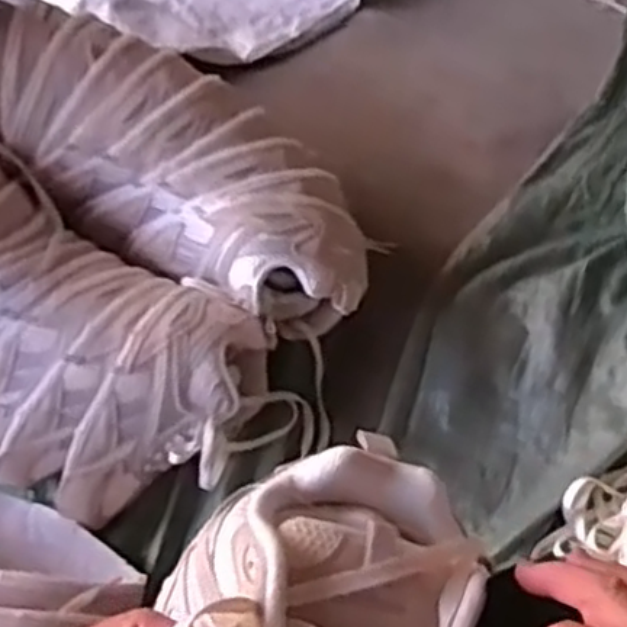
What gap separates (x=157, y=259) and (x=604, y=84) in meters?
0.497

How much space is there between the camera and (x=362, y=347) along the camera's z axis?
0.937 m

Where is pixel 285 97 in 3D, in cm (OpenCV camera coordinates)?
(-2.5, -22.1, 109.4)

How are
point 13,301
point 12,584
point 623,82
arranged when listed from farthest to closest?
point 623,82 → point 13,301 → point 12,584

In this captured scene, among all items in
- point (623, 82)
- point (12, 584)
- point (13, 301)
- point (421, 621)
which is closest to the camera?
point (421, 621)

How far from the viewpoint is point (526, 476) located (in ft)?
2.836

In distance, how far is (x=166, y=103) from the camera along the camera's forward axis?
0.895 metres

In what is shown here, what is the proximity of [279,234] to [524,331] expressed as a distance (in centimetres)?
25.3

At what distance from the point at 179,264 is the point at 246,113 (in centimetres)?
14.5

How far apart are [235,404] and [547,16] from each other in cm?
58.7

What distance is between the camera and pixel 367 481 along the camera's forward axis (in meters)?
0.429

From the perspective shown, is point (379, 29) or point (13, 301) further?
point (379, 29)

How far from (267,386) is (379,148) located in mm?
307

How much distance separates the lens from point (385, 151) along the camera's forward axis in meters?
1.058

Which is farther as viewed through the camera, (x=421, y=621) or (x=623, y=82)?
(x=623, y=82)

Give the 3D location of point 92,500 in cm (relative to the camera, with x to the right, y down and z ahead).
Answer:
(-18.6, 16.0, 86.1)

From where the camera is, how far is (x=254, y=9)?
3.865 ft

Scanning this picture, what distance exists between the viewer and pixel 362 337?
943 mm

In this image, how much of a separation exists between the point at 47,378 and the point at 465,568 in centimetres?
52.0

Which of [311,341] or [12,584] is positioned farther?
[311,341]

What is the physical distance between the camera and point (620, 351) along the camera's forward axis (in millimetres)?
894

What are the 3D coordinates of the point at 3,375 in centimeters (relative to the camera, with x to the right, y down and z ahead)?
(-25.2, 5.5, 86.4)

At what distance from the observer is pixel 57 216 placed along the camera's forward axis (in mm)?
930
